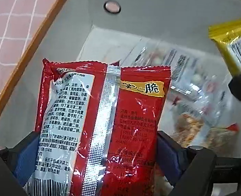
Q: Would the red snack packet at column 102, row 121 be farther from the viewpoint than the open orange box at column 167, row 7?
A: nope
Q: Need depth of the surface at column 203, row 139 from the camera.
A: 8.9 in
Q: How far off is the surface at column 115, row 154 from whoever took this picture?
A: 5.1 in
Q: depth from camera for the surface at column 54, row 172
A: 4.8 in
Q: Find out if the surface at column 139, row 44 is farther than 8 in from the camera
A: yep
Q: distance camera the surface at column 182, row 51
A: 13.1 in
